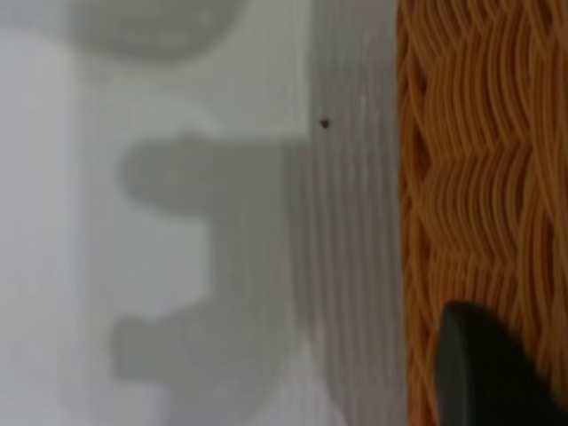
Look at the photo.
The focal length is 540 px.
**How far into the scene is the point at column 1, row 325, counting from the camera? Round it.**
22 cm

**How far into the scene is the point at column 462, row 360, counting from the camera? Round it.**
10 cm

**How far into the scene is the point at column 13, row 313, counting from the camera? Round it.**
22 cm

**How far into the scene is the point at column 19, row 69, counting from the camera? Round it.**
21 cm

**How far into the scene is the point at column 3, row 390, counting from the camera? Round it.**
22 cm

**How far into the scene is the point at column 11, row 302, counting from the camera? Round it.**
22 cm

